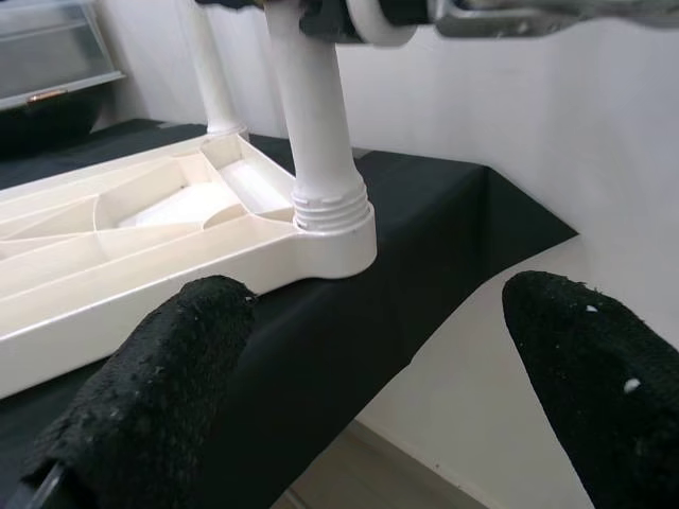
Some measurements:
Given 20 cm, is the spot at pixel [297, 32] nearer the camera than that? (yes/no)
no
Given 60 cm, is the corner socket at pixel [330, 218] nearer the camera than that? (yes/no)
yes
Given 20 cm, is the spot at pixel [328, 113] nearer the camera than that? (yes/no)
no
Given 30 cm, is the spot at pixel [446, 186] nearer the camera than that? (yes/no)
no
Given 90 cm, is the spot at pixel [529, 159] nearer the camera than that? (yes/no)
yes
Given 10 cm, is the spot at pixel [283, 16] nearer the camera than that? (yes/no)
no
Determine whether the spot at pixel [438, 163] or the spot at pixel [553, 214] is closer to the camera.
The spot at pixel [553, 214] is closer.
